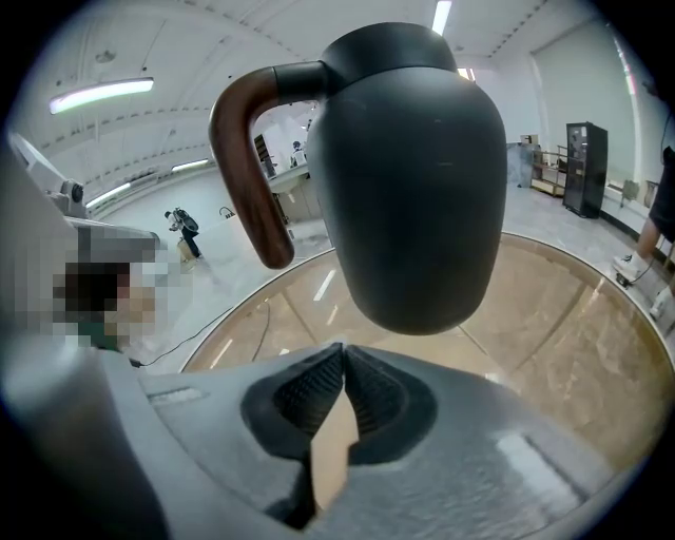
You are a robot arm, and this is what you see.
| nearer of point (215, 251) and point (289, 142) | point (215, 251) |
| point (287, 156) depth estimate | 12.9 ft |
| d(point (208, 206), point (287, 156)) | 10.6 ft |
